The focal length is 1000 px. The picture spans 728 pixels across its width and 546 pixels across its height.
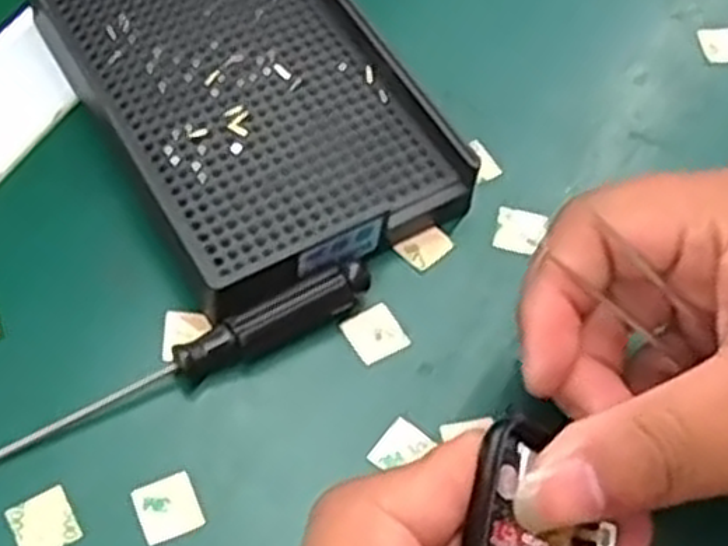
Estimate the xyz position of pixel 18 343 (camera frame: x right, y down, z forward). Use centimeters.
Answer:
(-9.7, 2.0, 27.8)

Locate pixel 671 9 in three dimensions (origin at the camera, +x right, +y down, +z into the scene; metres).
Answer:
(0.112, -0.096, 0.372)

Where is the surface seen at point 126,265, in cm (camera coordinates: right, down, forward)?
(-7.0, -0.2, 29.4)

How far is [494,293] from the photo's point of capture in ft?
0.99

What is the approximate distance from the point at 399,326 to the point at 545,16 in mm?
140

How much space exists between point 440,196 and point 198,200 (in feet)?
0.24

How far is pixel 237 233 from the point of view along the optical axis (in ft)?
0.95

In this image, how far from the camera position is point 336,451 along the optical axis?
0.892 feet

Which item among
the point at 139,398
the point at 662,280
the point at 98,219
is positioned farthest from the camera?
the point at 98,219

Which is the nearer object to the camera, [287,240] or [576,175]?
[287,240]

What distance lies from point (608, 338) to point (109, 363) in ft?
0.44

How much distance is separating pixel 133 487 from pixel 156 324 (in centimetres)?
4.8

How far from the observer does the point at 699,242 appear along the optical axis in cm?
23.8

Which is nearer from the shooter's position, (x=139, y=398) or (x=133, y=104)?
(x=139, y=398)

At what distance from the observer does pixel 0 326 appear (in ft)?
0.92

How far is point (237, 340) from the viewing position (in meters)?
0.27

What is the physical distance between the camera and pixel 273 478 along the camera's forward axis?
0.27 m

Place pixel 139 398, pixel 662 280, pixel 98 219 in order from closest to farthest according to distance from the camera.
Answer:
pixel 662 280
pixel 139 398
pixel 98 219

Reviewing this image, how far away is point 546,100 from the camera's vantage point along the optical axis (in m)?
0.34

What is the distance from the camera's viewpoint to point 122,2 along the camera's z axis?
32.8cm

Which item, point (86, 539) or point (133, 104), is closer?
point (86, 539)

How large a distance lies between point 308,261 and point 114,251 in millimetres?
60

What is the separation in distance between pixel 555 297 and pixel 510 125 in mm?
106
